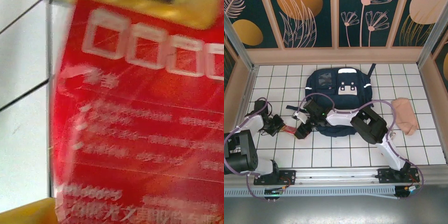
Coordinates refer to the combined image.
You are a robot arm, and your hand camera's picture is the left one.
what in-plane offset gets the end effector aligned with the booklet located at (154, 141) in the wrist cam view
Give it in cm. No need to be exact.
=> right: 0 centimeters and up: 3 centimeters
